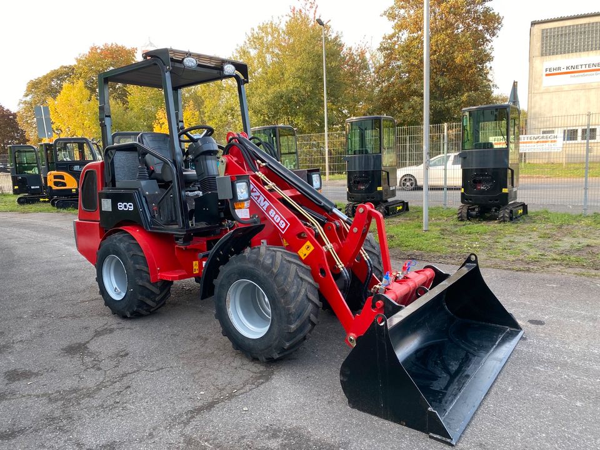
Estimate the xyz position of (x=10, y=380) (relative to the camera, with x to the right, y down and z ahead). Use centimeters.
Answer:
(-251, 135, 397)

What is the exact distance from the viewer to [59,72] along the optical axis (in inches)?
1981

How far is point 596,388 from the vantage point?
3.41 m

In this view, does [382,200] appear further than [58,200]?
No

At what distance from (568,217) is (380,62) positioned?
21548 mm

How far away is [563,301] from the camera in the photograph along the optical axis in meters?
5.28

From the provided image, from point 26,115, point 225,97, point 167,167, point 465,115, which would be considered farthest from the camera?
point 26,115

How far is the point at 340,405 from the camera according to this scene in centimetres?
331

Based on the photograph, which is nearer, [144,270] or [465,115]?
[144,270]

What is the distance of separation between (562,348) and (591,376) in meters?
0.51

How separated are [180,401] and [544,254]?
6311 millimetres

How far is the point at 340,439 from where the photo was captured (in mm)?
2926

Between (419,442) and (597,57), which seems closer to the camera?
(419,442)

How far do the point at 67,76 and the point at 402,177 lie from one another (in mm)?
46886

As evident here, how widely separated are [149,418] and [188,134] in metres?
3.18

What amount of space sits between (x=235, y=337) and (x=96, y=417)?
1.24m

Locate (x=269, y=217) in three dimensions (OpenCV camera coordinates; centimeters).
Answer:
(-29, -7, 430)

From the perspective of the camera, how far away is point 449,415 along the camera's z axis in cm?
301

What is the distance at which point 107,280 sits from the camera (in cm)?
550

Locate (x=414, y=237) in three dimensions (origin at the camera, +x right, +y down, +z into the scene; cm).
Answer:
(229, 24, 913)

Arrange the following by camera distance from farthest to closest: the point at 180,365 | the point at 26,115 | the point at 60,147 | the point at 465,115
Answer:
the point at 26,115
the point at 60,147
the point at 465,115
the point at 180,365

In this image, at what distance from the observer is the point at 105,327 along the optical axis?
5152 millimetres

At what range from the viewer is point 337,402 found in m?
3.36
